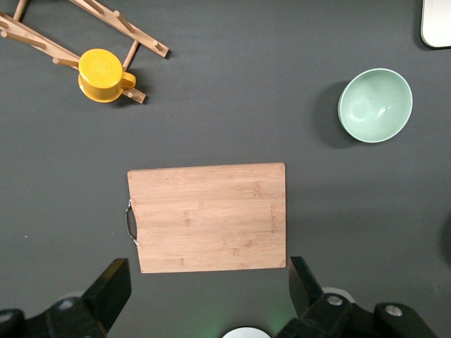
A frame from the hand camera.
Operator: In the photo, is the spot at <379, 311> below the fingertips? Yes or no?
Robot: Yes.
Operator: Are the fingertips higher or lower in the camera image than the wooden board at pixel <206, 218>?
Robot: In the camera image, the fingertips appear lower than the wooden board at pixel <206, 218>.
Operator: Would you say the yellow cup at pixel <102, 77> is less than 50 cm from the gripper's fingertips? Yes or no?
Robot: Yes
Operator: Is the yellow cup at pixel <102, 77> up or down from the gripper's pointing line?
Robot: To aim directly at the yellow cup at pixel <102, 77>, the end effector must shift, in its own frame, up.
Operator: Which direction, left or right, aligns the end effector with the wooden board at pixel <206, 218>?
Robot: My answer: left.
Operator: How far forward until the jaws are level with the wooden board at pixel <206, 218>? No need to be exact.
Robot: The wooden board at pixel <206, 218>: 42 cm.
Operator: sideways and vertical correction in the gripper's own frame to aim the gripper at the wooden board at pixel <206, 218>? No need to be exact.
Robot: The gripper should go 4 cm to the left and 8 cm down.
